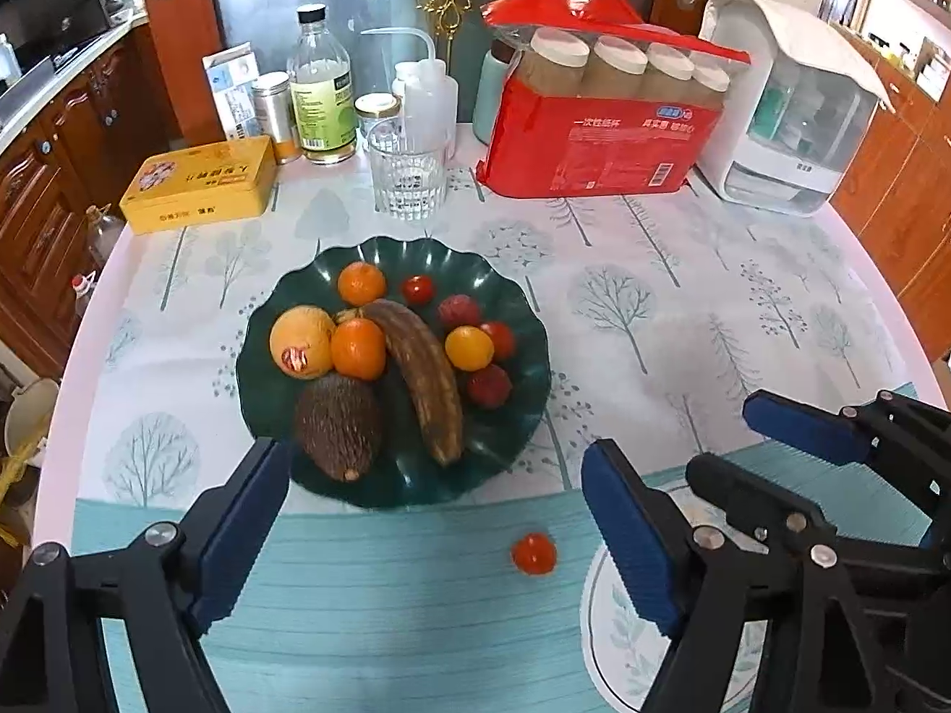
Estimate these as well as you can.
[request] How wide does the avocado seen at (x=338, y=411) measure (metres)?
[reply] 0.057 metres
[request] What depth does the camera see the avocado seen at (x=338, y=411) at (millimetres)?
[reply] 268 millimetres
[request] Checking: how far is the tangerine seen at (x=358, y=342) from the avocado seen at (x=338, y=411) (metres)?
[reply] 0.058 metres
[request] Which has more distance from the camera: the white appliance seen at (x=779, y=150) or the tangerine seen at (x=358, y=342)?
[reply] The white appliance
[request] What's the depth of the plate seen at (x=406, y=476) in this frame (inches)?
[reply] 11.6 inches
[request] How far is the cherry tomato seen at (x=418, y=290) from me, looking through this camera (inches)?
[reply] 14.7 inches
